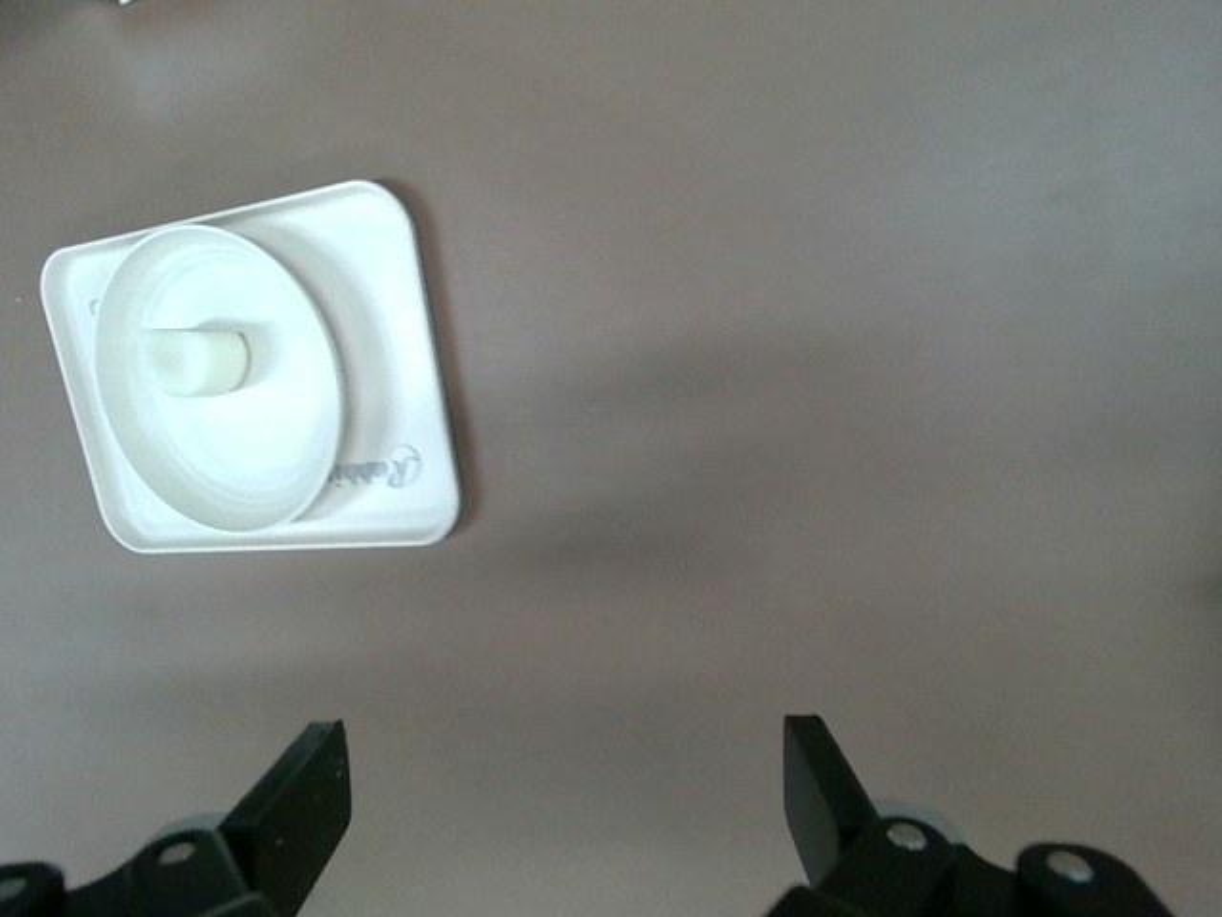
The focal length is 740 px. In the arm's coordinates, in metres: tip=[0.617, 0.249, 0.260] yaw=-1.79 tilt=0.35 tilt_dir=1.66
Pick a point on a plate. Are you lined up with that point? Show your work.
Plate: at (268, 449)
Spot straight below the gripper: (747, 472)
Offset right in the image ≈ -0.316 m
Offset up in the image ≈ -0.004 m
Image right, in the arm's axes = (cos(yaw), sin(yaw)) = (cos(-1.79), sin(-1.79)) = (-0.217, -0.976)
Image up, in the arm's axes = (-sin(yaw), cos(yaw)) = (0.976, -0.217)
Move = offset right × image right + offset up × image up = -0.316 × (-0.217, -0.976) + (-0.004) × (0.976, -0.217) = (0.065, 0.309) m
Goal = tip + move = (0.617, 0.249) + (0.065, 0.309) = (0.682, 0.558) m
Length of the move = √(0.065² + 0.309²) = 0.316 m
Lined up (within 0.02 m)? 0.316 ≥ 0.02, so no
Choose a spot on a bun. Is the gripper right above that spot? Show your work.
Bun: at (201, 358)
Spot straight below the gripper: (747, 472)
Offset right in the image ≈ -0.326 m
Offset up in the image ≈ 0.060 m
Image right, in the arm's axes = (cos(yaw), sin(yaw)) = (cos(-1.79), sin(-1.79)) = (-0.217, -0.976)
Image up, in the arm's axes = (-sin(yaw), cos(yaw)) = (0.976, -0.217)
Move = offset right × image right + offset up × image up = -0.326 × (-0.217, -0.976) + 0.060 × (0.976, -0.217) = (0.129, 0.305) m
Goal = tip + move = (0.617, 0.249) + (0.129, 0.305) = (0.746, 0.554) m
Length of the move = √(0.129² + 0.305²) = 0.331 m
Lined up (within 0.02 m)? 0.331 ≥ 0.02, so no
